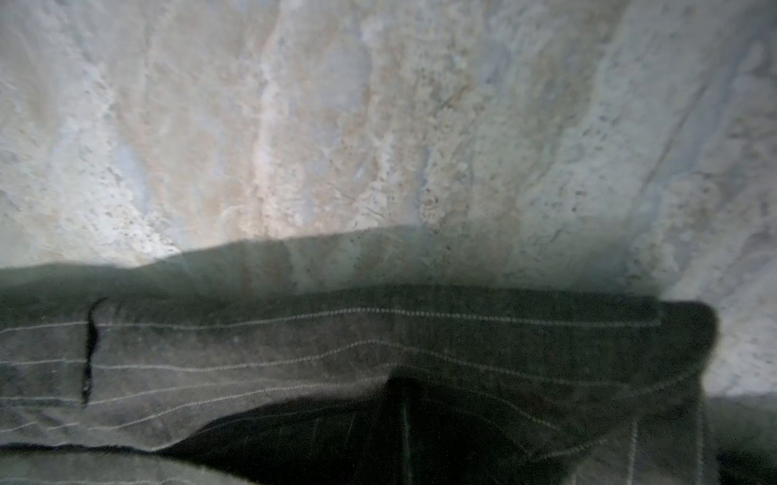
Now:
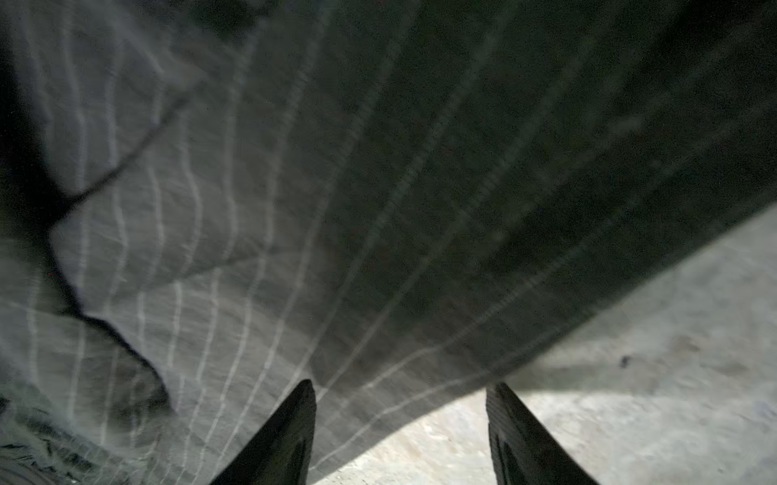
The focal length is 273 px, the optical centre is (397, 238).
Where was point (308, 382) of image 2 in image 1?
moved
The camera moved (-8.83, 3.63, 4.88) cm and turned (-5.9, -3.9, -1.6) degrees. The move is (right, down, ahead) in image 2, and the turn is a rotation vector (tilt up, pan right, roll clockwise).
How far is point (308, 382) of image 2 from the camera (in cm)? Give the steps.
Match in image 1: it moved, so can't triangulate
Estimated depth ≈ 8.9 cm
